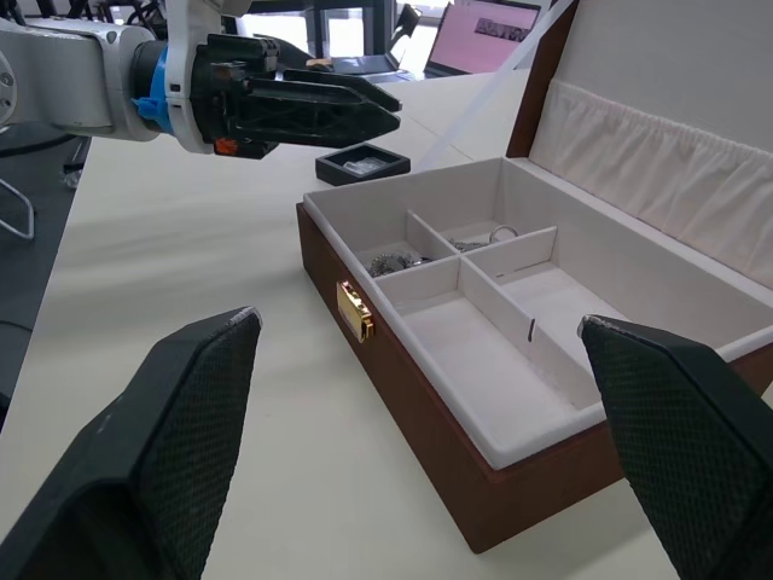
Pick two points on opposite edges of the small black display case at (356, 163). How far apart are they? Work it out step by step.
Physical size ~ 8.6 cm
Edge pixels: (315, 171), (399, 155)
Apparent size = sqrt((399 - 315)**2 + (171 - 155)**2) = 86 px
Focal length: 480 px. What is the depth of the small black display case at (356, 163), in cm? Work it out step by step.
Depth = focal length * physical size / apparent size = 480 * 8.6 / 86 = 48.0 cm
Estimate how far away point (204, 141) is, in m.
0.261
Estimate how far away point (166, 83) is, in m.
0.240
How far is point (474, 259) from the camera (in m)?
0.307
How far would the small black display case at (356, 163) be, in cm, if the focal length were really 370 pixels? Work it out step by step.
Depth = focal length * physical size / apparent size = 370 * 8.6 / 86 = 37.0 cm
